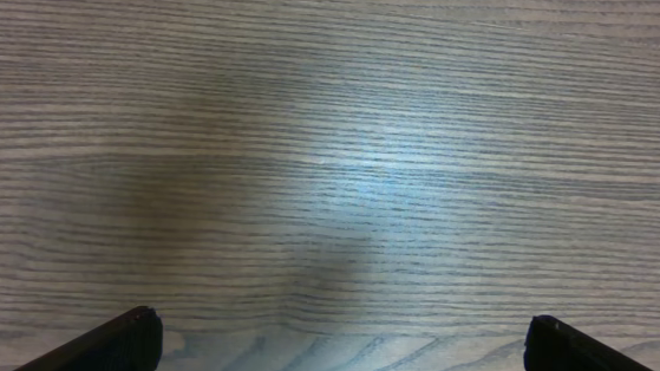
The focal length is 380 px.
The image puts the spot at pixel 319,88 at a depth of 198 millimetres.
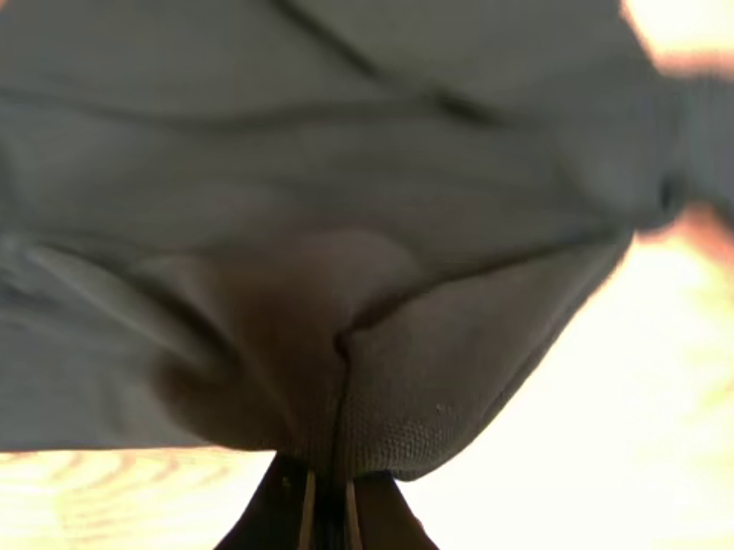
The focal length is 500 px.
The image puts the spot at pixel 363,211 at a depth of 299 millimetres.
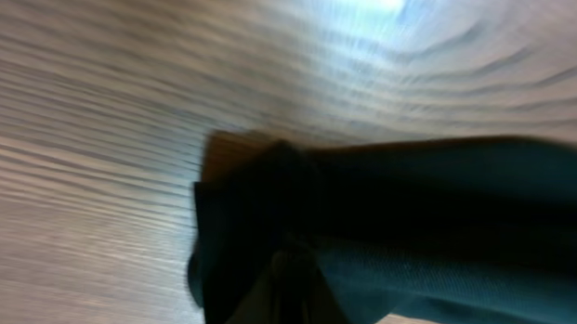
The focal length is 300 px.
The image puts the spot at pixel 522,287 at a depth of 163 millimetres.
